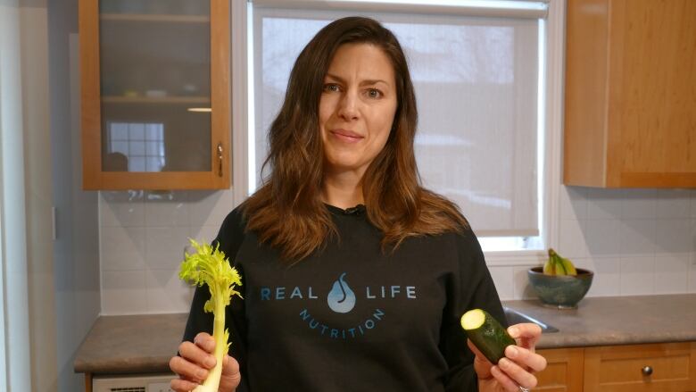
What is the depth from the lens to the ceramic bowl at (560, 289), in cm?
240.4
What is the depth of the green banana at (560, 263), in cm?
247.1
